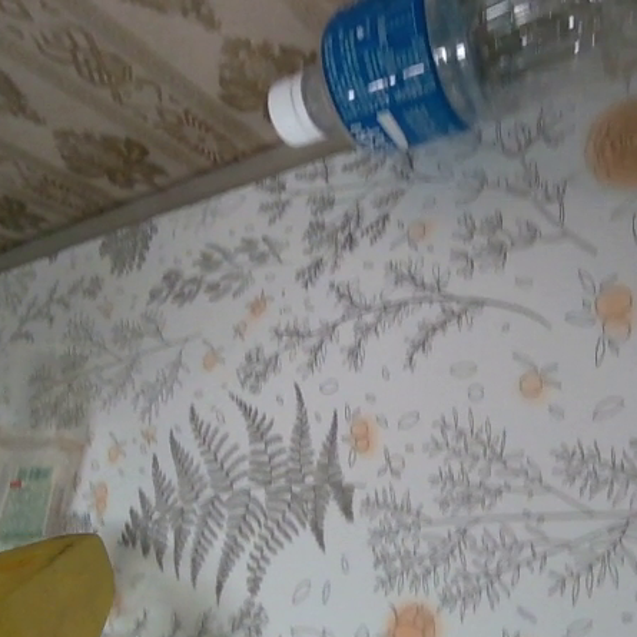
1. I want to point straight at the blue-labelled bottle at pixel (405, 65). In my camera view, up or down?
up
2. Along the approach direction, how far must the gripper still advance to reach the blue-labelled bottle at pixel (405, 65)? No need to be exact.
0.16 m
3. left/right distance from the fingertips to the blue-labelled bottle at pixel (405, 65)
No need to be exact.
0.01 m right
